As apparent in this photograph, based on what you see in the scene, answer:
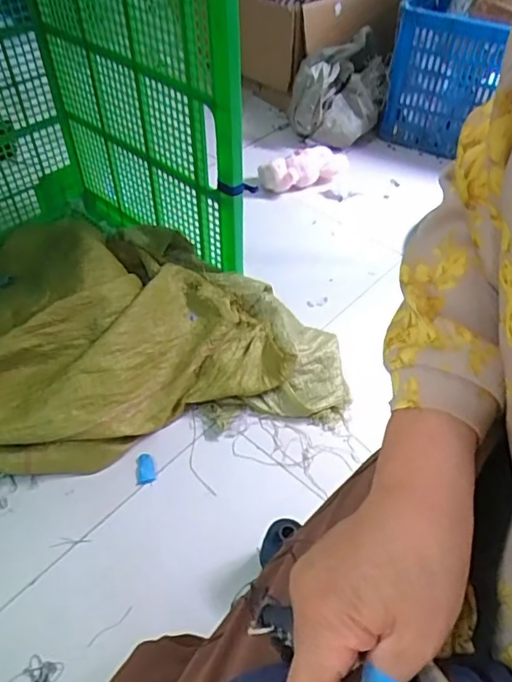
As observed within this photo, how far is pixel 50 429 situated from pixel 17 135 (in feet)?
2.327

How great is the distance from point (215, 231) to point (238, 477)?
1.538 feet

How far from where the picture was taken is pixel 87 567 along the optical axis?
800 millimetres

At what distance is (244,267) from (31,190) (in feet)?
1.840

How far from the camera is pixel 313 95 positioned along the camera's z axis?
150.9 cm

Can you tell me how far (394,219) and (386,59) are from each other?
476 millimetres

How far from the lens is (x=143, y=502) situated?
0.865m

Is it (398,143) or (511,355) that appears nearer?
(511,355)

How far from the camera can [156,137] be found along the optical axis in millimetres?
1046

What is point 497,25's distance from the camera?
131.5cm

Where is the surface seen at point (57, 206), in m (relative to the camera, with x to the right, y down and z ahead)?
(-0.503, -0.339, 1.383)

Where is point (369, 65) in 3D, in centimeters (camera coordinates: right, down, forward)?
(31.5, -76.5, 151.6)

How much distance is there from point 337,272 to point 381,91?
642 mm

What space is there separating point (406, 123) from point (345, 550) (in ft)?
5.020

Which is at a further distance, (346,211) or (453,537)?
(346,211)

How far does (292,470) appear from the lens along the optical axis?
0.907 m

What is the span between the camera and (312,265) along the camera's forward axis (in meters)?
1.257

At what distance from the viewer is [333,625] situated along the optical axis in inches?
9.17

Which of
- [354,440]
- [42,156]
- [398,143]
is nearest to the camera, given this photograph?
[354,440]

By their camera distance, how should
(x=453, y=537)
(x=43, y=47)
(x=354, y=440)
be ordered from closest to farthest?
(x=453, y=537), (x=354, y=440), (x=43, y=47)

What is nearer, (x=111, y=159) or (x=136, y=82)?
(x=136, y=82)

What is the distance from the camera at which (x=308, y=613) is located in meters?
0.239

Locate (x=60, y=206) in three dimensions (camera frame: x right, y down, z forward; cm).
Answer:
(-49.4, -34.1, 138.3)
